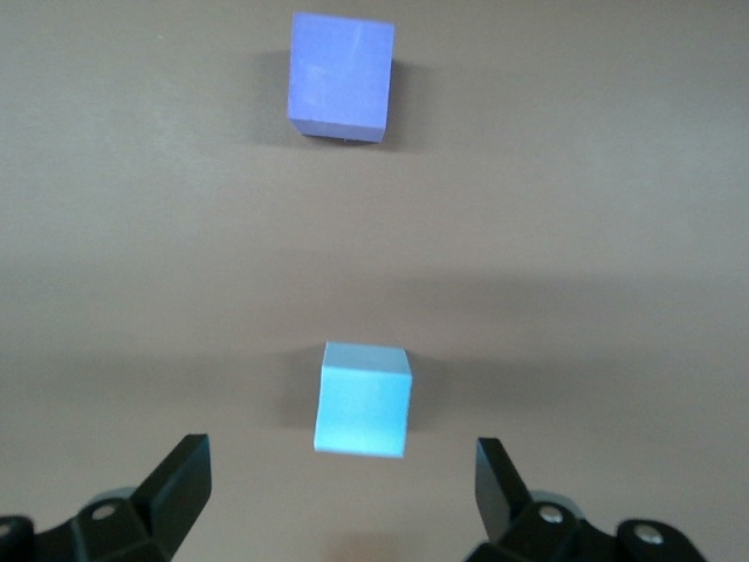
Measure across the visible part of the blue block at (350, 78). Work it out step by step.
Physical size ~ 5.9 cm
Opposite edges: (290, 73), (388, 82)
Apparent size = sqrt((388 - 290)**2 + (82 - 73)**2) = 98 px
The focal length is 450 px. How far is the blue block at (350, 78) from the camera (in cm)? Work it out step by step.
Depth = focal length * physical size / apparent size = 450 * 5.9 / 98 = 27.1 cm
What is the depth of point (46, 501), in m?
0.367
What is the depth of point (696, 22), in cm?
33.4
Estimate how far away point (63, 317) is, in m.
0.344
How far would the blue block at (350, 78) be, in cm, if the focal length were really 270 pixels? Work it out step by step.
Depth = focal length * physical size / apparent size = 270 * 5.9 / 98 = 16.3 cm
